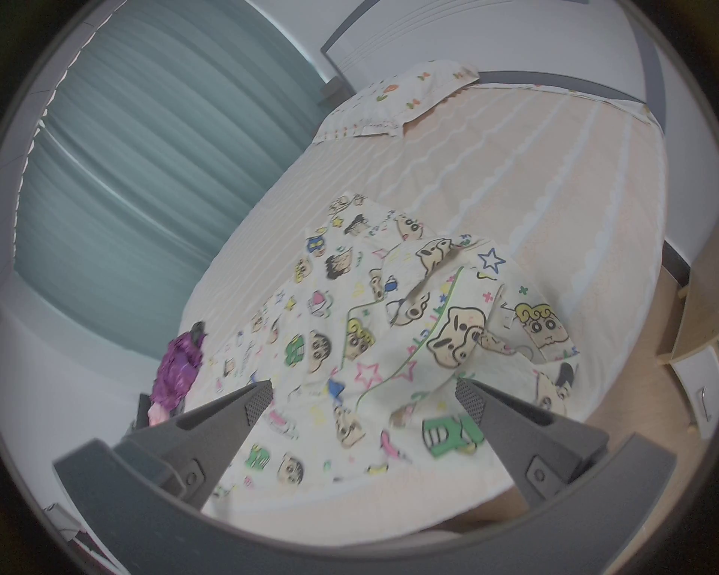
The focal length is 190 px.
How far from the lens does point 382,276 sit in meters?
0.22

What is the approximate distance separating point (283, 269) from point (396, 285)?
0.29 meters

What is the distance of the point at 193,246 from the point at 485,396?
6.176ft

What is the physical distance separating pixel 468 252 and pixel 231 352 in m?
0.48

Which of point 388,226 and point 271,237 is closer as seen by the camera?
point 388,226

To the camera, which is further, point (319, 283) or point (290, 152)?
point (290, 152)

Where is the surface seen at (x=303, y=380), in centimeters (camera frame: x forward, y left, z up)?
(23.1, 7.2, -11.9)

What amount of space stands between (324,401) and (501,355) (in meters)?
0.17

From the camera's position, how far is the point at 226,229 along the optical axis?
1334 mm

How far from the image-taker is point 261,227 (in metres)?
0.71

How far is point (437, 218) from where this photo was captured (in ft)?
0.78

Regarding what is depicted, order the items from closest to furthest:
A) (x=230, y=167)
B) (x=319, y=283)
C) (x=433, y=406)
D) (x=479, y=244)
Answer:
(x=433, y=406) < (x=479, y=244) < (x=319, y=283) < (x=230, y=167)

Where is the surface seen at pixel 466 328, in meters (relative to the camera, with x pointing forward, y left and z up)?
(0.141, -0.086, -0.032)

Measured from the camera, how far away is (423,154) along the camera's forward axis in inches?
12.42

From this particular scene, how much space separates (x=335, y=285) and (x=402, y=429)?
0.20 meters

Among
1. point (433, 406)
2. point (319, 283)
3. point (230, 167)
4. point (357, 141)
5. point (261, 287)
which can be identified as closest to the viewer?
point (433, 406)

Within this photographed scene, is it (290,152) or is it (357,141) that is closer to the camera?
(357,141)

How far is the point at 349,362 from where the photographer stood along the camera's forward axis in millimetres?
195

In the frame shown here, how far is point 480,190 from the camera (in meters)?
0.21

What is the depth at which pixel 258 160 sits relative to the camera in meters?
1.17

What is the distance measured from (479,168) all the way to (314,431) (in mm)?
404

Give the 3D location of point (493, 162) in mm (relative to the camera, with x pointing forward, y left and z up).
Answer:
(217, -197, 183)

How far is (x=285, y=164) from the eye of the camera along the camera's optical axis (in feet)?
4.20
